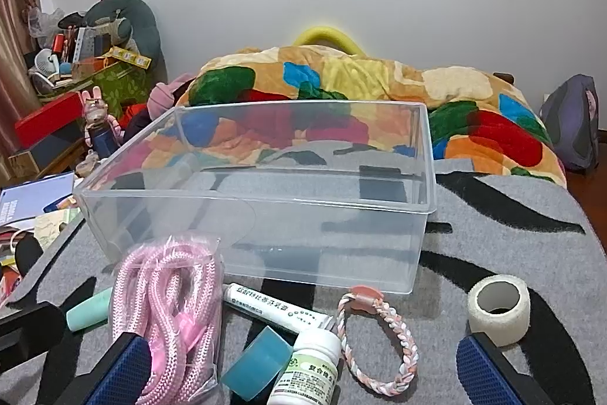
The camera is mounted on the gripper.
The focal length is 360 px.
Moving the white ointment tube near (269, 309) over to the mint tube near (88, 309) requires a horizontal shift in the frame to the left.
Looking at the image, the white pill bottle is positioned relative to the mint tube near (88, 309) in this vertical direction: down.
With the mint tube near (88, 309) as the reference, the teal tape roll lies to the right in the picture.
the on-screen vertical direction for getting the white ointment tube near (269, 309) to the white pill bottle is down
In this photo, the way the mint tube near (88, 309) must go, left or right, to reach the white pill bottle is right.
